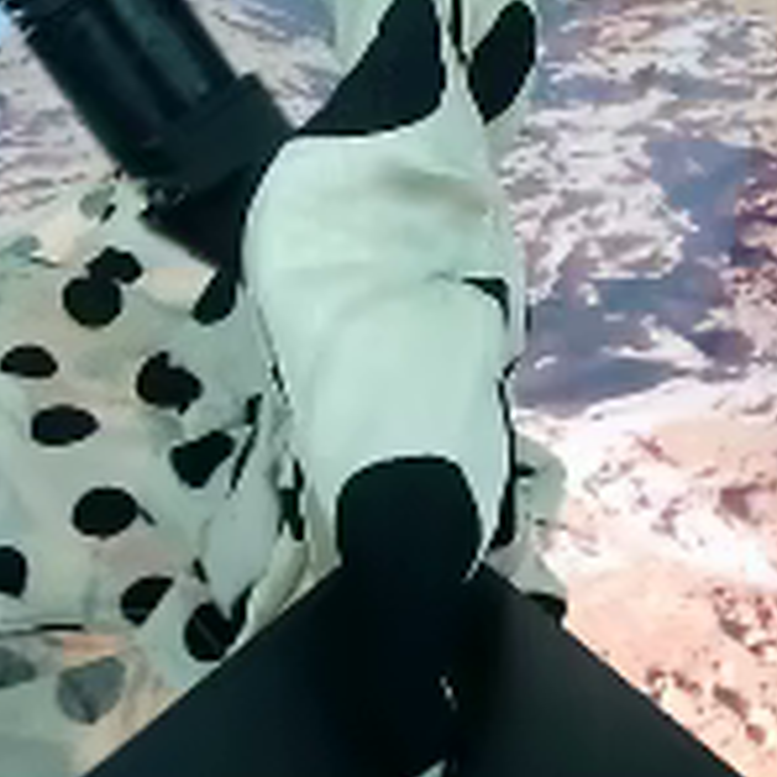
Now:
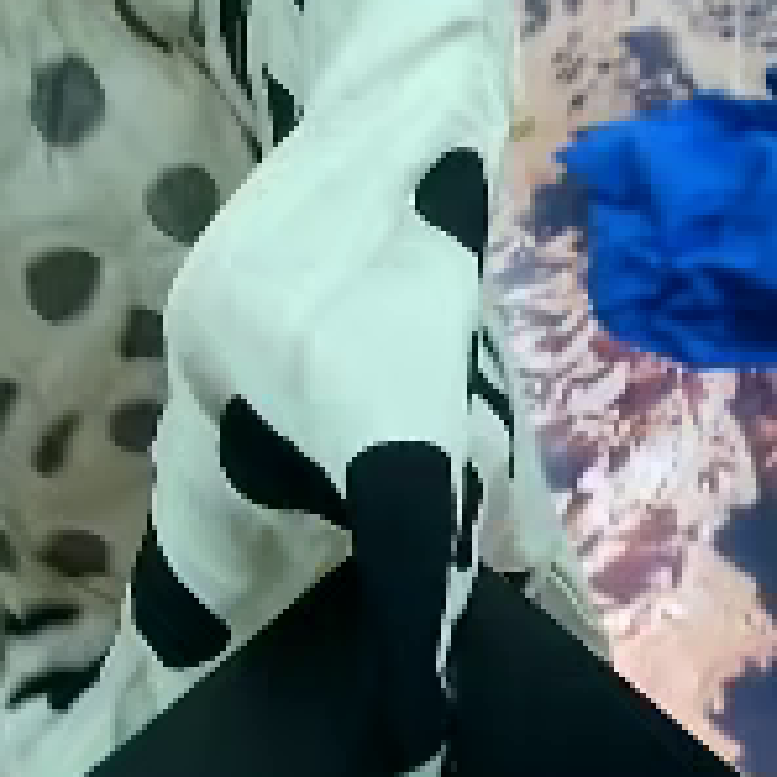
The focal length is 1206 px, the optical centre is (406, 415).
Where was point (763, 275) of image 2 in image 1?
out of view
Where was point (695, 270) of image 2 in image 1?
out of view
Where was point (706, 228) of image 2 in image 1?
out of view
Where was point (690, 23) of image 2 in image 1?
out of view
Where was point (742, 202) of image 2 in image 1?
out of view
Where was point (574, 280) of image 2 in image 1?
out of view
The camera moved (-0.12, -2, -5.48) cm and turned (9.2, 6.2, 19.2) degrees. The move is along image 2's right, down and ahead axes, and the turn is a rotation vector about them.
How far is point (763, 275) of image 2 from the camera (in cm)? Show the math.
Same point in image 1: out of view, so can't triangulate
Depth by eye ≈ 67.6 cm
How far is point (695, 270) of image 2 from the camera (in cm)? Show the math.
Same point in image 1: out of view, so can't triangulate
Depth by eye ≈ 70.4 cm
